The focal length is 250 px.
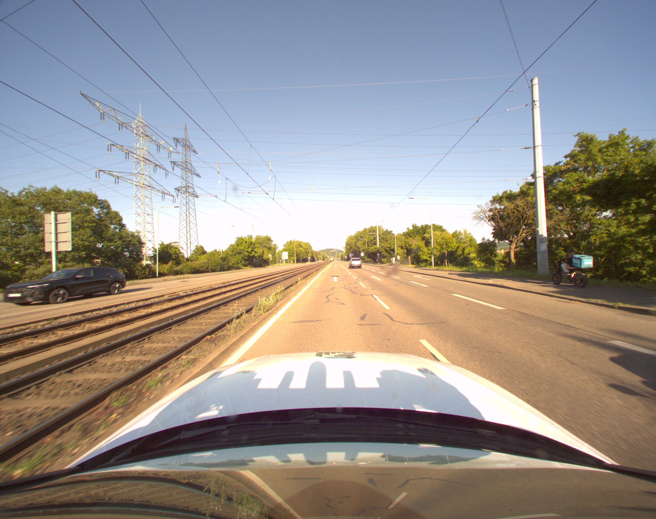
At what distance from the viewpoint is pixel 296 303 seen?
27.9 feet

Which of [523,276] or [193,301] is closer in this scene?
[193,301]

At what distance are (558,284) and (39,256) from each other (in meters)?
41.1

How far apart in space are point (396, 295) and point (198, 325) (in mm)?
7059

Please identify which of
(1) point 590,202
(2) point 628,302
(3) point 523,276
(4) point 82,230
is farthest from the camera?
(4) point 82,230

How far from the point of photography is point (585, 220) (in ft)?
55.5

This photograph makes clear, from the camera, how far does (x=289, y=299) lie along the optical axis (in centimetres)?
929

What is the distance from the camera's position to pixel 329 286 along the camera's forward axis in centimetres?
1362

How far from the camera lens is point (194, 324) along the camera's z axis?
21.6 ft

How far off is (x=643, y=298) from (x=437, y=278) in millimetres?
9698

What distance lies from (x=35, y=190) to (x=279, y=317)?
1315 inches

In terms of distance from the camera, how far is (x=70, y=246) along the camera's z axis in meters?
19.4

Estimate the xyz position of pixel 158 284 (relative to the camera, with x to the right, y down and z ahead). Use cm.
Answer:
(-1501, 224, 2113)

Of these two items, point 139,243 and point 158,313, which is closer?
point 158,313

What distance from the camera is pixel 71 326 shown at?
678cm

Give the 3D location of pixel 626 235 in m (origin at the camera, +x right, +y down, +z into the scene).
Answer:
(14.46, -1.12, 12.08)

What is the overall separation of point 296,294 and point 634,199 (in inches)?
508

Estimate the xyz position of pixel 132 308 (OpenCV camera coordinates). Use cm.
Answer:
(-723, 179, 888)

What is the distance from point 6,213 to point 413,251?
1921 inches

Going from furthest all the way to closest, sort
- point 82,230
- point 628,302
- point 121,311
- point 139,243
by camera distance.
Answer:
point 139,243 → point 82,230 → point 121,311 → point 628,302

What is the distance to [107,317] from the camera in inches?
307

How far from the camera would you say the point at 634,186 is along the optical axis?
335 inches

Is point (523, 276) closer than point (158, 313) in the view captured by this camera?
No
